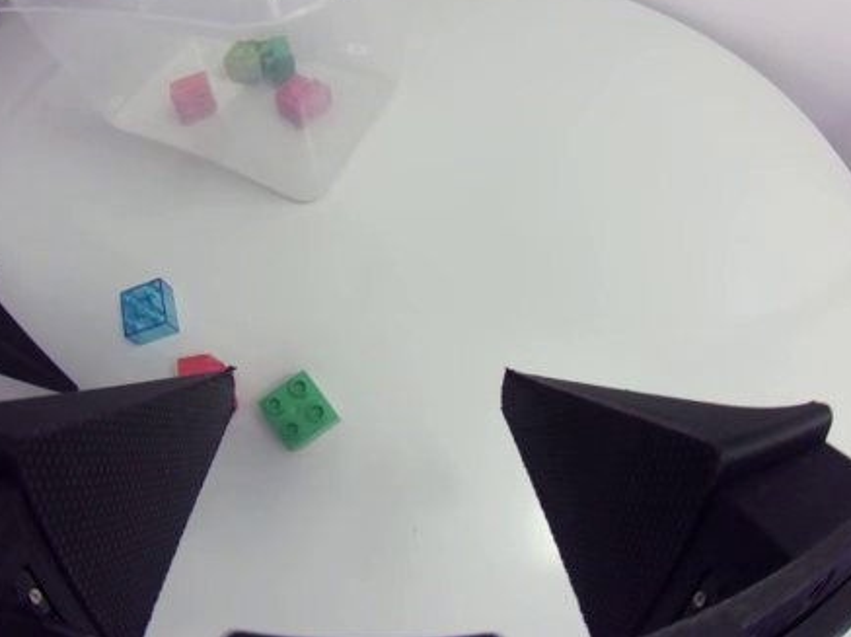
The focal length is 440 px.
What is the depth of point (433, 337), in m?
0.25
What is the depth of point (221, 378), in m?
0.09
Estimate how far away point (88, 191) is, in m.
0.31
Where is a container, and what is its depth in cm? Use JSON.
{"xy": [150, 10], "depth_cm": 14.0}
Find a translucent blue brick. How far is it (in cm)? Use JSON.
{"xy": [147, 300], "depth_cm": 24.7}
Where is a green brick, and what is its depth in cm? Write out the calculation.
Position in the image: (298, 410)
Edge pixels: (279, 385), (314, 435)
Span in the image = √((314 - 279)² + (435 - 385)²) = 61 px
True span ≈ 3.2 cm
Depth = focal length × true span / span in the image = 440 × 3.2 / 61 = 23.1 cm
